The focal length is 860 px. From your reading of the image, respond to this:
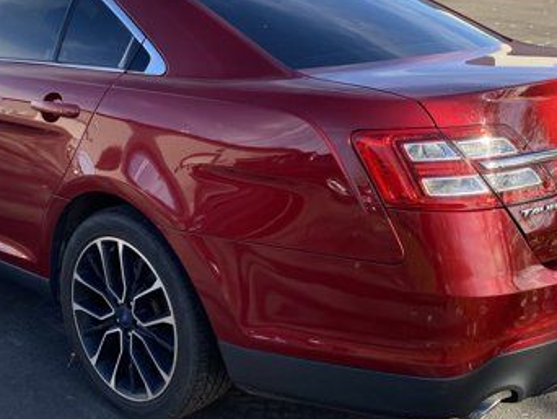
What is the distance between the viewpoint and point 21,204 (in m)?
3.44

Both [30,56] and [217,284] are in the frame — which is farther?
[30,56]

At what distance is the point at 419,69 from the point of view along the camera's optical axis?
2856 mm

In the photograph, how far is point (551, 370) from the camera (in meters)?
2.63

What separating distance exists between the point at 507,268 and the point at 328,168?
0.56m

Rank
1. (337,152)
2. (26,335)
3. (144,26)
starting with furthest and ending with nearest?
1. (26,335)
2. (144,26)
3. (337,152)

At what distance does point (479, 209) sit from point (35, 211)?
5.98 ft

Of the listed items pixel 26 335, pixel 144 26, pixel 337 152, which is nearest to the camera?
pixel 337 152

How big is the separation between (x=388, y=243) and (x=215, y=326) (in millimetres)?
692

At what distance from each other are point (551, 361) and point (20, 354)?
221cm

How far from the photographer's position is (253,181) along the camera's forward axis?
259cm

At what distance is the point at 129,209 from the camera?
304cm

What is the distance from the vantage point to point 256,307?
8.70 ft

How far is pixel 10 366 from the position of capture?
141 inches

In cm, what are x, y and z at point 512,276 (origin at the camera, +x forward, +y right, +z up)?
(244, 64, -18)

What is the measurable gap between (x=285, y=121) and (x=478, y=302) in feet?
2.44

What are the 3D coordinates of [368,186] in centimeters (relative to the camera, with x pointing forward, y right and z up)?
(238, 25, 6)

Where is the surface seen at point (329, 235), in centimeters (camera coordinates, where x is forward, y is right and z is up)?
(246, 14, -7)

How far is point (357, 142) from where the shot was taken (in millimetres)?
2392

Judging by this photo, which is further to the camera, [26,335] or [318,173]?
[26,335]

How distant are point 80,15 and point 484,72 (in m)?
1.59

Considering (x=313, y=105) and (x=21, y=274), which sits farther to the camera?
(x=21, y=274)

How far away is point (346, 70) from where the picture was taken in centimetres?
282
